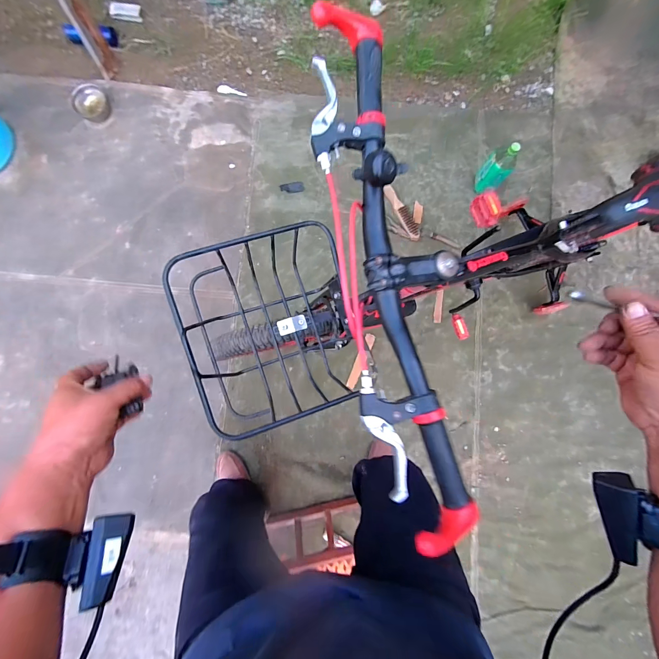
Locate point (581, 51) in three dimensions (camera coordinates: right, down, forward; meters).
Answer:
(0.988, -1.093, 1.255)

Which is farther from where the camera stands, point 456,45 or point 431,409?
point 456,45

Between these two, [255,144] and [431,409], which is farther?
[255,144]

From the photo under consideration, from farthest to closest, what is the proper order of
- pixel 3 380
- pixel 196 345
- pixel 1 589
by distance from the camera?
pixel 3 380, pixel 196 345, pixel 1 589

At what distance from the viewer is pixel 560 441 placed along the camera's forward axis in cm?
114.4

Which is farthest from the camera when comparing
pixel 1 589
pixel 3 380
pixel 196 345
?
pixel 3 380

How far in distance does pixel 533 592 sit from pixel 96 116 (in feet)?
7.398

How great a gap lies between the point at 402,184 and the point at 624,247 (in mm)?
884

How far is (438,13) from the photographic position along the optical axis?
4.080 feet

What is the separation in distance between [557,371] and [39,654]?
1338mm

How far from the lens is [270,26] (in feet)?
4.047

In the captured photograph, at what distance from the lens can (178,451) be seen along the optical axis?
1.120 metres

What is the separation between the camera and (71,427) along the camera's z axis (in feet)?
1.004

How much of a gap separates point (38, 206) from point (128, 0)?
84.9 centimetres

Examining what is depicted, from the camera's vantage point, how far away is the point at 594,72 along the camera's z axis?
123.8 cm

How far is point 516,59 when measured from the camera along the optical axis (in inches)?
48.92

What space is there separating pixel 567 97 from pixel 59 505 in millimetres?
1825

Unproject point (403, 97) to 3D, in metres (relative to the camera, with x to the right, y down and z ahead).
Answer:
(0.286, -0.898, 1.235)

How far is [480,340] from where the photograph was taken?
3.890ft

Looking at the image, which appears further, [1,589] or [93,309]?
[93,309]

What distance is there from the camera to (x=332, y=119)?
1.121ft

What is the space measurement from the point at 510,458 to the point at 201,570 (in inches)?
41.24

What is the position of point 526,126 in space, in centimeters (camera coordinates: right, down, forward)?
(76.7, -79.0, 124.7)
